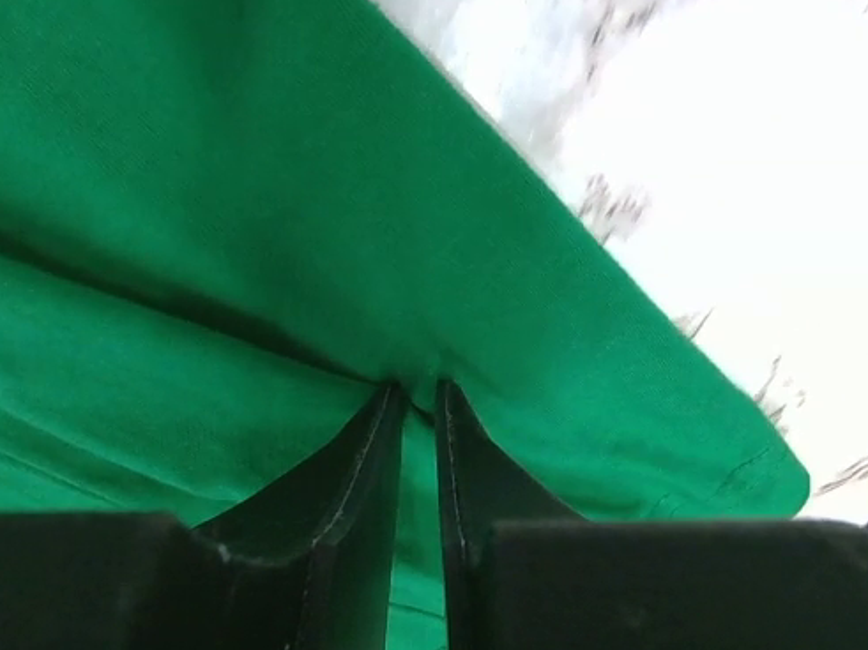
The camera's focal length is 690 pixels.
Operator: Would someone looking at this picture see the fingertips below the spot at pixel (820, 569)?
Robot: No.
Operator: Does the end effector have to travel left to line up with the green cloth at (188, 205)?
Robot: yes
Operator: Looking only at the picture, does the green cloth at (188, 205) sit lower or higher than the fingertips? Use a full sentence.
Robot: The green cloth at (188, 205) is higher in the picture.
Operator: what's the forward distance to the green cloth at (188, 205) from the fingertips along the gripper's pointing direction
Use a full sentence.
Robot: To be level with the green cloth at (188, 205), the gripper must still advance 0.5 cm.
